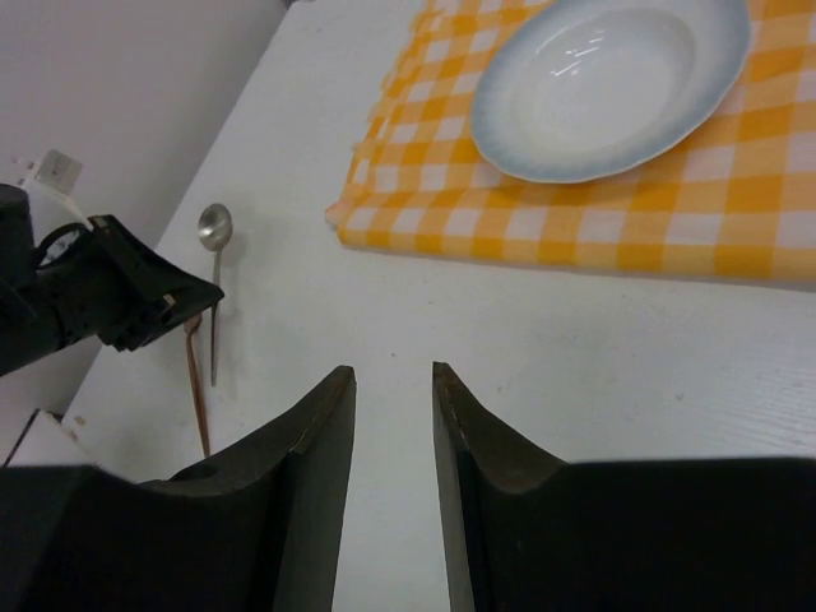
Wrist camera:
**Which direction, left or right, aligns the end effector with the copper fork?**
Hmm, left.

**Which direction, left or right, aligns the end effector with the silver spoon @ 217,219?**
Hmm, left.

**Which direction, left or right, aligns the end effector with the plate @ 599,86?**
Hmm, right.

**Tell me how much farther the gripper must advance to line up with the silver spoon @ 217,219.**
Estimated 336 mm.

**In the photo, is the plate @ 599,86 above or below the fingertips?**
The plate @ 599,86 appears above the fingertips in the photo.

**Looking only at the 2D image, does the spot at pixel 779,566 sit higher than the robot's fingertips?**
No.

